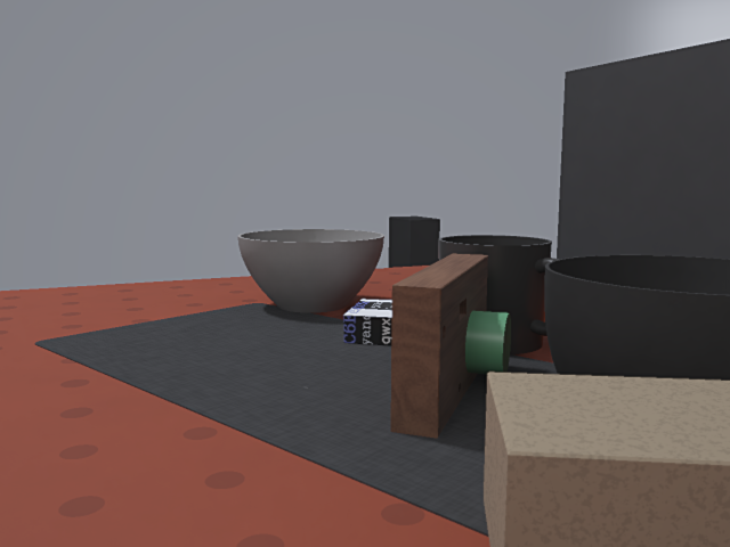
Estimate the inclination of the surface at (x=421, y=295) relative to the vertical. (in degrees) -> 0°
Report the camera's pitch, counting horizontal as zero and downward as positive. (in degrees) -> 8°
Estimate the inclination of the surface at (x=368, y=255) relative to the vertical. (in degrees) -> 15°
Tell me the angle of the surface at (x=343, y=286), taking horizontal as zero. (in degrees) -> 56°
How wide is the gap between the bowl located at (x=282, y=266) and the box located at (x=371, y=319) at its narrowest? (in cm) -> 3.8 centimeters
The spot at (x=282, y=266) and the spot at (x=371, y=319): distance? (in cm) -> 12.0 centimeters
